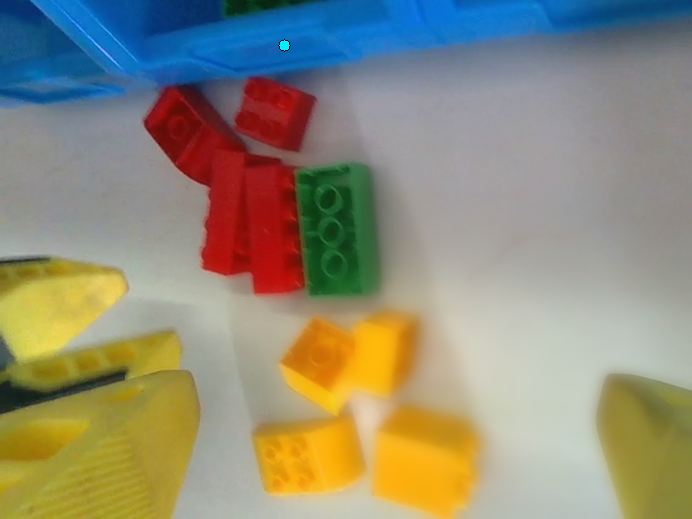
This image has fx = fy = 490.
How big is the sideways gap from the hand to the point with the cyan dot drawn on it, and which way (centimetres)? Close to 5.0 centimeters left.
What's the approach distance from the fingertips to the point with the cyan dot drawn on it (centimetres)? It's 15.2 centimeters.
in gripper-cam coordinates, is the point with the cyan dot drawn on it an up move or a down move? Move the hand up.
